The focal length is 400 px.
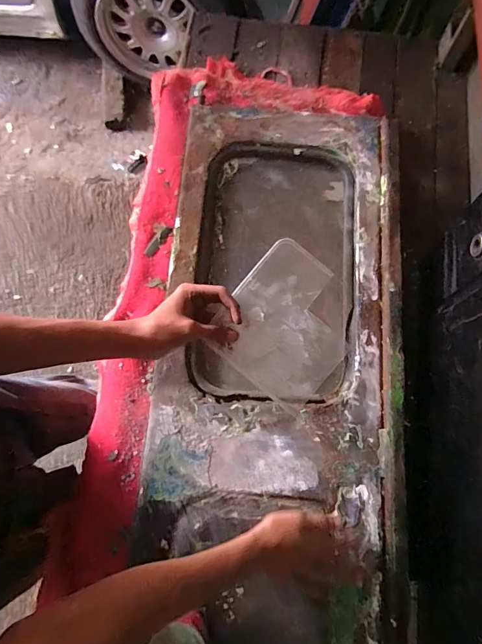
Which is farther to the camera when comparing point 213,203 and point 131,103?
point 131,103

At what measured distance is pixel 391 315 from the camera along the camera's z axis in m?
0.626

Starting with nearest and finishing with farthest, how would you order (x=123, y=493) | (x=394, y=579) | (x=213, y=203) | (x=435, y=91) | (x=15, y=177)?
1. (x=394, y=579)
2. (x=123, y=493)
3. (x=213, y=203)
4. (x=435, y=91)
5. (x=15, y=177)

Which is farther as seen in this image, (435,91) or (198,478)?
(435,91)

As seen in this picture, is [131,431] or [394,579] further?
[131,431]

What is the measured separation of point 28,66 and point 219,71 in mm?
1388

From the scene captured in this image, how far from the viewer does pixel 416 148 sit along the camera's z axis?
836 millimetres

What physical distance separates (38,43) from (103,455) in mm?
1840

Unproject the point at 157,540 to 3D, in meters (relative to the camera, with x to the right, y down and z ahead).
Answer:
(-0.115, 0.310, 0.572)

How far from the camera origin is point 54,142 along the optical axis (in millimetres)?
1721

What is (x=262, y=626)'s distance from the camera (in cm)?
53.5

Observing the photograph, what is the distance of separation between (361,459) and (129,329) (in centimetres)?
38.1

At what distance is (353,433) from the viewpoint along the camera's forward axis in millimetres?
588

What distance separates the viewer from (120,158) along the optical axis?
1665 millimetres

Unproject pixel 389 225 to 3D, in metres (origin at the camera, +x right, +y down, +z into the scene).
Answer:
(0.256, -0.164, 0.664)

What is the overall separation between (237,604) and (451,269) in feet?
1.870

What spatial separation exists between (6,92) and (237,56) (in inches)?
53.41

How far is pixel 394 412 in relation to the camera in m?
0.581

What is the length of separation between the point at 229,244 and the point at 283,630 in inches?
22.71

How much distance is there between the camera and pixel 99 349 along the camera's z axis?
0.466 meters

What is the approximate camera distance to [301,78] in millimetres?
858

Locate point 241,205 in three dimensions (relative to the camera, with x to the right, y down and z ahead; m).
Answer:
(0.005, -0.206, 0.711)

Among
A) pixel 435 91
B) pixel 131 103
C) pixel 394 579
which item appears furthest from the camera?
pixel 131 103
